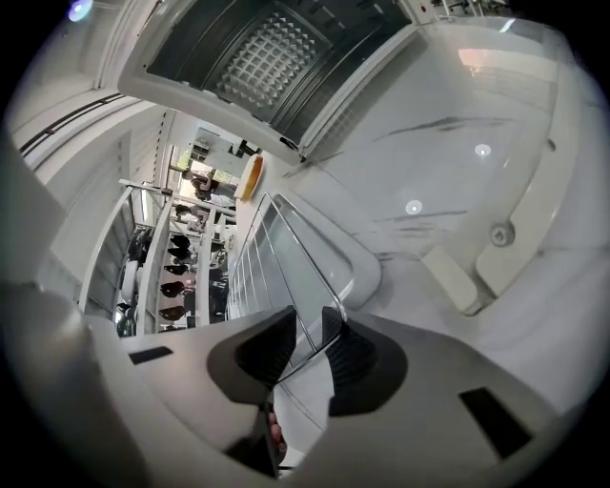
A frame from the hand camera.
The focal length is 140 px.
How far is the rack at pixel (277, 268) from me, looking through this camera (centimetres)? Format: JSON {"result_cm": 21.6}
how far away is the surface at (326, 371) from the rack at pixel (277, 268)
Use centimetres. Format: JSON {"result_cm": 15.0}
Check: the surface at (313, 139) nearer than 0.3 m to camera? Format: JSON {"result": true}
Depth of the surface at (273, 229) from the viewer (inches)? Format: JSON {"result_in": 9.9}
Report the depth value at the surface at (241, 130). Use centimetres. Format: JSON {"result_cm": 13.5}
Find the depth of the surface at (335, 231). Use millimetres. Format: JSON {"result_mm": 131}
